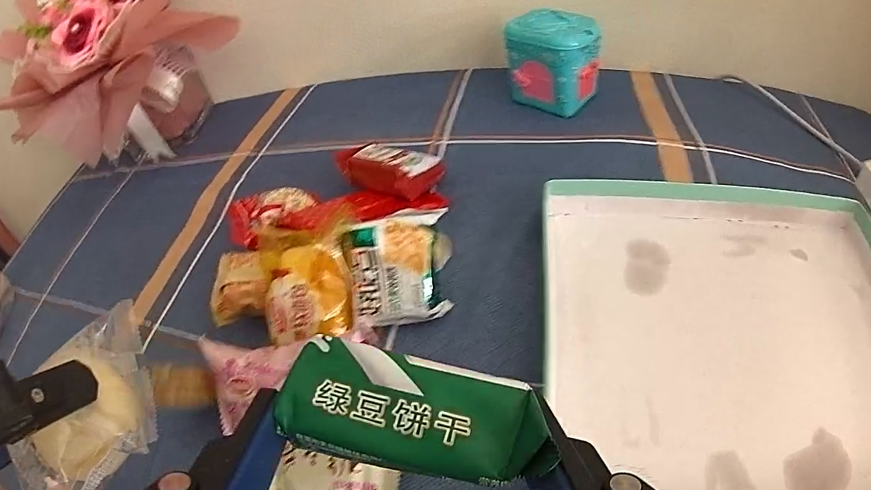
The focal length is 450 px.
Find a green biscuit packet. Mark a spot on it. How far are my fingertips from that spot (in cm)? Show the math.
Where the fingertips would meet: pixel (397, 401), depth: about 12.9 cm
Green biscuit packet: pixel (351, 401), depth: about 10.2 cm
Ahead = object depth - fingertip depth = 10.2 - 12.9 = -2.7 cm
Right of the fingertips: about -1.1 cm
Down from the fingertips: about -0.8 cm
Distance = sqrt(ahead^2 + right^2 + down^2) = sqrt((-2.7)^2 + (-1.1)^2 + (-0.8)^2) = 3.0 cm
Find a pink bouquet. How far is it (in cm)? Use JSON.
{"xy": [90, 52], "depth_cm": 34.1}
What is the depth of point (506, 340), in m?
0.257
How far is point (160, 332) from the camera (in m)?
0.327
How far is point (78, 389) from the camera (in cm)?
13.9
